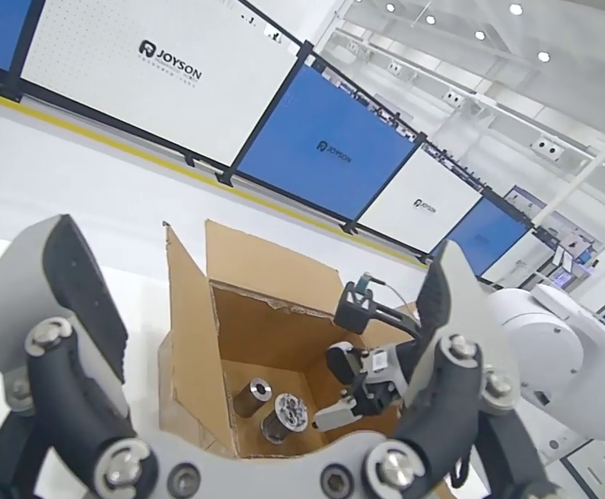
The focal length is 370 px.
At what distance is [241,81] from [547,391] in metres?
2.41

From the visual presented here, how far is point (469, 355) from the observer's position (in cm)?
8.9

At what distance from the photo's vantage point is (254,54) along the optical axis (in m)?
2.25

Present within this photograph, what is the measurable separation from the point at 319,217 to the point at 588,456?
266.0cm

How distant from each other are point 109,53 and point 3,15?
21.27 inches

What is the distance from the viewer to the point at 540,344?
0.36 meters

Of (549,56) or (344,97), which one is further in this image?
(549,56)

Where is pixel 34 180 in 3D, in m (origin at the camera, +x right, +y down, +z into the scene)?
(-1.219, -0.311, 1.491)

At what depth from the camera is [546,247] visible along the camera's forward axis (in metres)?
5.47

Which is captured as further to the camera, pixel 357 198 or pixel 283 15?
pixel 283 15

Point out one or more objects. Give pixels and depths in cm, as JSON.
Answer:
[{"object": "box", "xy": [190, 341], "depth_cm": 31.5}]

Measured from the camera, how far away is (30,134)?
1.70m

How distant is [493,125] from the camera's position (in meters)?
6.57

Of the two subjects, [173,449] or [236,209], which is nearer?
[173,449]

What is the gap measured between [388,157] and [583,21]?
4.32m

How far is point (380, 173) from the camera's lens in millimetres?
3407

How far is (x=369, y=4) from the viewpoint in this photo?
6.79 m

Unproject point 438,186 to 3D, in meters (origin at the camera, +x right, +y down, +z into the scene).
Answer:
(1.381, -0.645, 3.842)
